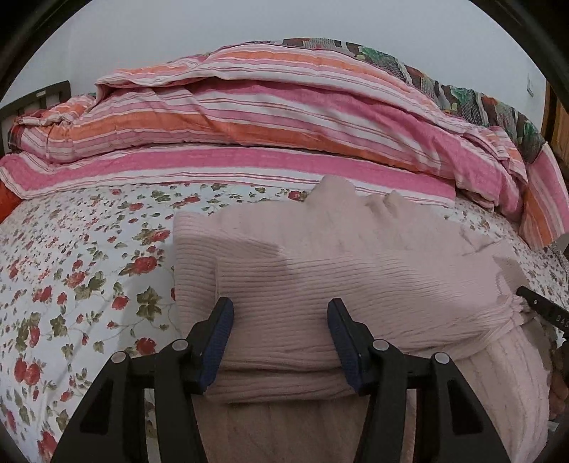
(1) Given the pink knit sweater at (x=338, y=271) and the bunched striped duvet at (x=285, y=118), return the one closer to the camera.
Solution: the pink knit sweater
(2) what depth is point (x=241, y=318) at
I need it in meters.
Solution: approx. 0.108 m
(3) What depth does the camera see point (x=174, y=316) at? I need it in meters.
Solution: approx. 0.124 m
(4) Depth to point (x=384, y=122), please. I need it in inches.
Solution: approx. 11.3 in
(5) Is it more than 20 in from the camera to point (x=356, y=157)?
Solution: nope
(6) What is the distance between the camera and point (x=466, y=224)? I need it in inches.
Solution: approx. 10.9 in
